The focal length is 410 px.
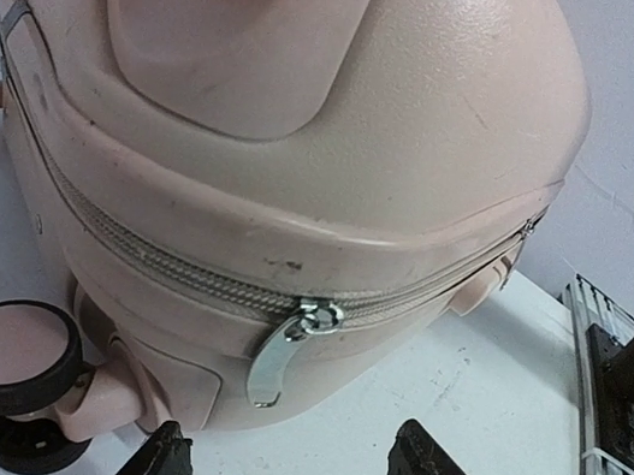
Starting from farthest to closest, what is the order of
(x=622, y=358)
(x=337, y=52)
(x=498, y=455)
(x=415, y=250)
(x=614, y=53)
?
(x=614, y=53), (x=622, y=358), (x=498, y=455), (x=415, y=250), (x=337, y=52)

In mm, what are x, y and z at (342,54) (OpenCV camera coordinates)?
(4, -30, 64)

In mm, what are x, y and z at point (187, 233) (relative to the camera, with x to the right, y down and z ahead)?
(-25, -1, 78)

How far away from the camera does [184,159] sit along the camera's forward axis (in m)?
0.072

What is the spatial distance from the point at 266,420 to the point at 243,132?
114 mm

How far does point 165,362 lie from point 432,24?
109 mm

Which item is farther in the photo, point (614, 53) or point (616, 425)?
point (614, 53)

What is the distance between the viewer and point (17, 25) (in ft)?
0.384

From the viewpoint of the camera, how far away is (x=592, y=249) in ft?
1.480

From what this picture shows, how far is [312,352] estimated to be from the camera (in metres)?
0.108

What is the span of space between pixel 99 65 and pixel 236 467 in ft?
0.552

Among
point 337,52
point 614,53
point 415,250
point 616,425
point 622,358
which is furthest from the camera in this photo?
point 614,53

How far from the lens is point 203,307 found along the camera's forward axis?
0.302 ft

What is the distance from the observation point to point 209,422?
0.136 m

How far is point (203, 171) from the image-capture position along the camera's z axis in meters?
0.073

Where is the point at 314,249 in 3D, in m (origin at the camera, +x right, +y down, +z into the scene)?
(0.000, 0.002, 0.082)

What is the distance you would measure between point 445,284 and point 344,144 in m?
0.082

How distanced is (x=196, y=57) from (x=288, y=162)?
25mm

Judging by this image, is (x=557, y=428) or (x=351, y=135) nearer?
(x=351, y=135)

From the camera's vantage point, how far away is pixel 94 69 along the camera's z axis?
0.242 feet

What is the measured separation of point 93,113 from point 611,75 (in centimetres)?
51.2

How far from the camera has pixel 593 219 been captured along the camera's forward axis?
437mm

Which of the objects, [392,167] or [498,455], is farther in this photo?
[498,455]
